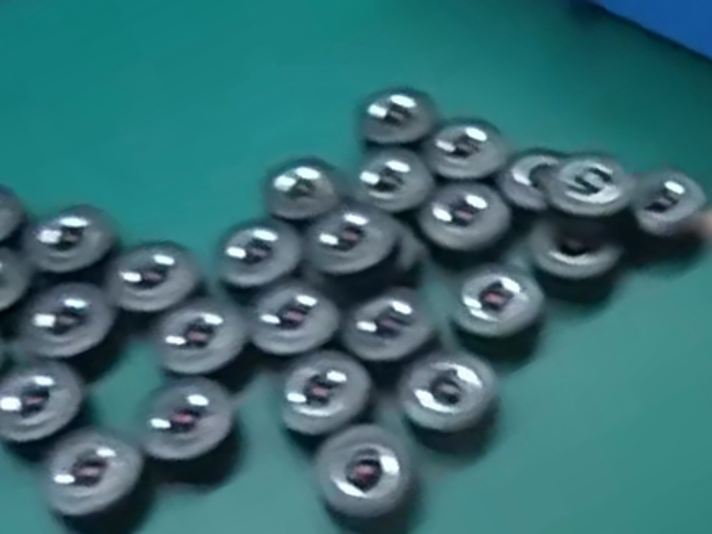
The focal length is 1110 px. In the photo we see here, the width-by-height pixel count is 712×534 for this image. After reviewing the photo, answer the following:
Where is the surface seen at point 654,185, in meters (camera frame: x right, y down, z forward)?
(0.127, -0.035, 0.467)

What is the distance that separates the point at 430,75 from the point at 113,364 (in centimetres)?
37.8

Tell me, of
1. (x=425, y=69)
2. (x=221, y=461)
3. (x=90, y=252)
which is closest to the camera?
(x=221, y=461)

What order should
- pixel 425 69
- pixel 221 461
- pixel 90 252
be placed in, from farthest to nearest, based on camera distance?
1. pixel 425 69
2. pixel 90 252
3. pixel 221 461

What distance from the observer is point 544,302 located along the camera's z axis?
459 millimetres

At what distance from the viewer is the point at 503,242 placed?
470 mm

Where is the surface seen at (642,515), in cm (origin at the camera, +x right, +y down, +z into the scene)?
(11.5, 10.0, 43.7)

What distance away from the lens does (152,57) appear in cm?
77.4

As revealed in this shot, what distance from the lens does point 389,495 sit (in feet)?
1.310

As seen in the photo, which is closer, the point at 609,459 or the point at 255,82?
the point at 609,459

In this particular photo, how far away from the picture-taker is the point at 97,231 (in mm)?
492

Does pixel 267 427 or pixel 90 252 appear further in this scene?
pixel 90 252

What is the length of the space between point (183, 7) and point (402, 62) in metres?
0.154

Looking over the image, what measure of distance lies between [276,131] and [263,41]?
0.063m

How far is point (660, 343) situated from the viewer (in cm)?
44.9

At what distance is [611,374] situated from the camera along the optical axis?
0.450m

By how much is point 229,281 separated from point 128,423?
7.6 cm

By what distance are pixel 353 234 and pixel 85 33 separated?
0.383 meters

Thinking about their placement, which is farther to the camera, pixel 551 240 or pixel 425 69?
pixel 425 69

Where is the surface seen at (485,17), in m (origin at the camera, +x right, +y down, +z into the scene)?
(0.088, -0.169, 0.754)

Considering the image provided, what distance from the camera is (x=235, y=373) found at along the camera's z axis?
0.448m

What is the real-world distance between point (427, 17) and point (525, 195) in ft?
1.092

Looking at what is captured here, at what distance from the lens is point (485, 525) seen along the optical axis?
435mm
